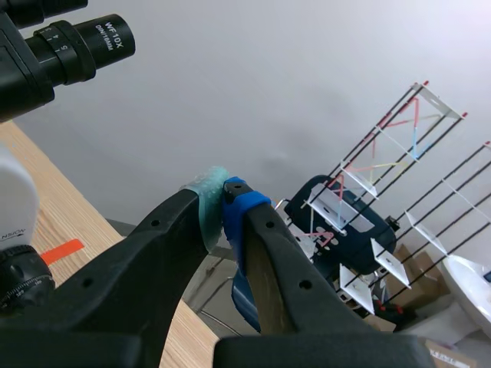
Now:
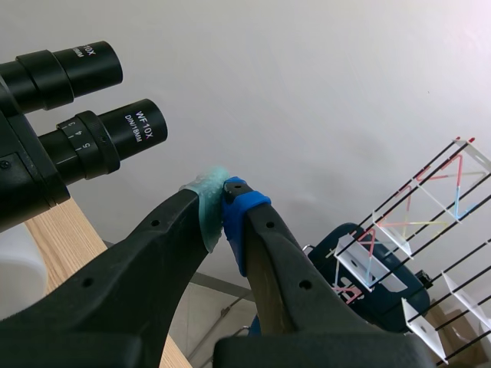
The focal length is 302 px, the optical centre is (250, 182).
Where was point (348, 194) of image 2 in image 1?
[317, 147]
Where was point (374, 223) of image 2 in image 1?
[342, 169]
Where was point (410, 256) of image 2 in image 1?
[375, 197]
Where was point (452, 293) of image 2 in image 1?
[413, 226]
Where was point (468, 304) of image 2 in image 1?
[428, 237]
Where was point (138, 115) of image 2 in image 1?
[107, 25]
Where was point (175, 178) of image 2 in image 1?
[146, 144]
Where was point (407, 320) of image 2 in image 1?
[375, 256]
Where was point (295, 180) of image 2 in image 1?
[266, 137]
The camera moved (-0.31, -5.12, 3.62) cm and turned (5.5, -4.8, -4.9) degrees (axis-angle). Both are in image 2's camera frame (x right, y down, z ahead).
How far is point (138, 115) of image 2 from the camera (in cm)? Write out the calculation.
Same point in image 1: (107, 25)
Lens distortion: small
Corrected for the turn = (107, 25) rotated by (-5.5, 4.8, 4.9) degrees = (154, 55)
Disparity in y = 55 − 115 = -60 px
Pixels from centre = 55 − 182 = -127 px
Depth = (focal length × move down − pixels from centre × move ahead) / disparity = (302 × (-5.12) − (-127) × 3.62) / (-60) = (-1546.24 − (-459.74)) / (-60) = -1086.5 / (-60) = 18.1 cm
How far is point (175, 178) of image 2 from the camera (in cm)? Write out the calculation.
Same point in image 1: (146, 144)
Lens distortion: small
Corrected for the turn = (146, 144) rotated by (-5.5, 4.8, 4.9) degrees = (177, 166)
Disparity in y = 166 − 178 = -12 px
Pixels from centre = 166 − 182 = -16 px
Depth = (focal length × move down − pixels from centre × move ahead) / disparity = (302 × (-5.12) − (-16) × 3.62) / (-12) = (-1546.24 − (-57.92)) / (-12) = -1488.32 / (-12) = 124.0 cm
